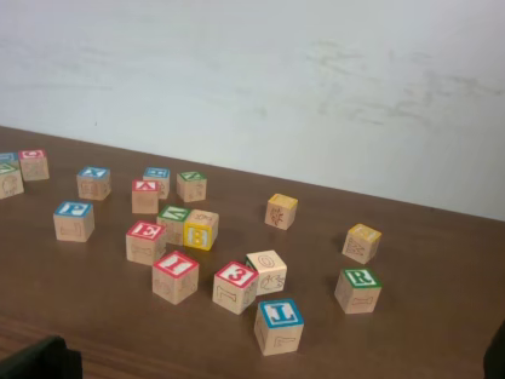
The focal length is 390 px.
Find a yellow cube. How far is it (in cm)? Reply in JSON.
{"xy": [201, 224], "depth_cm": 42.0}
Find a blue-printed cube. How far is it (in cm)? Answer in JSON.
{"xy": [75, 216], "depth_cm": 39.7}
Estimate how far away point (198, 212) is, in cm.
43.7
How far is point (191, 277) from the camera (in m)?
0.356
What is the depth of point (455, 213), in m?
0.615
